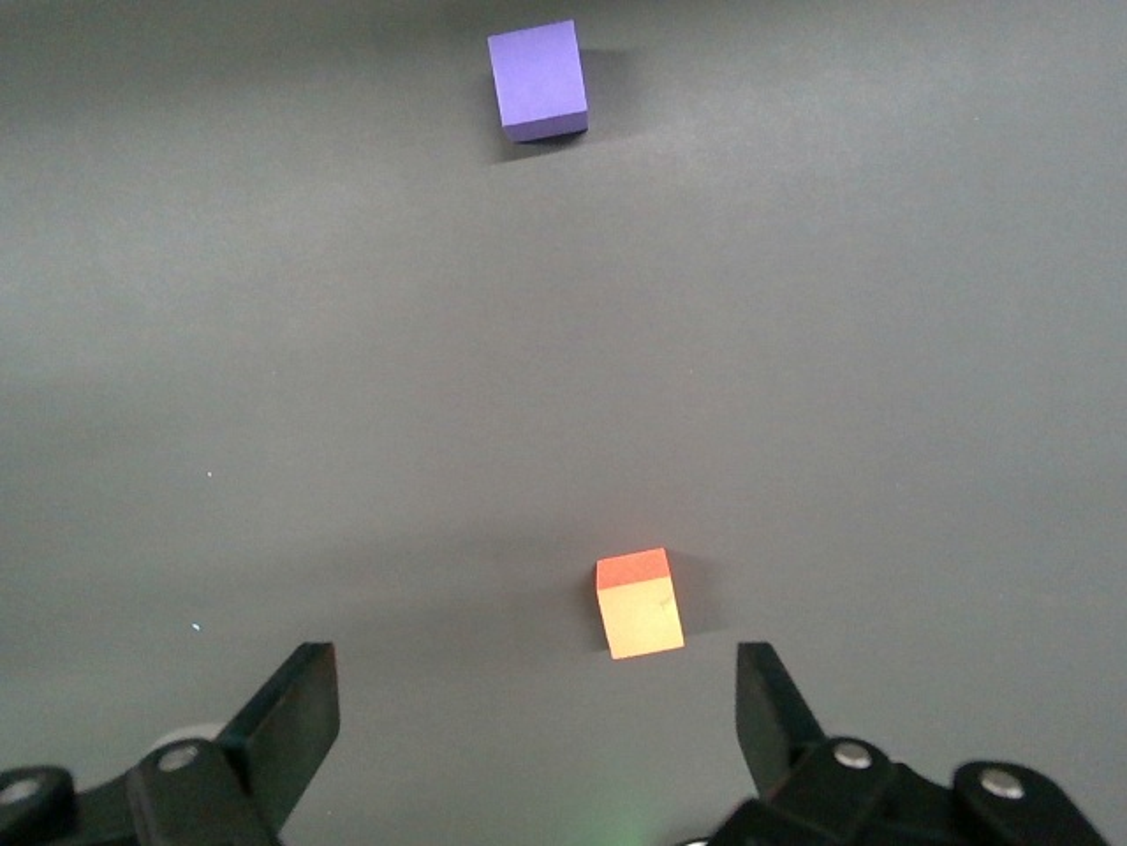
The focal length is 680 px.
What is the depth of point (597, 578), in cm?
57.7
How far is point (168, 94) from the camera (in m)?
0.540
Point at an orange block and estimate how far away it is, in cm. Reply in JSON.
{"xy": [638, 601], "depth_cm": 55.2}
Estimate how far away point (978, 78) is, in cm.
51.3
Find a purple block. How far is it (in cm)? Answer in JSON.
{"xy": [539, 78], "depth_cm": 47.5}
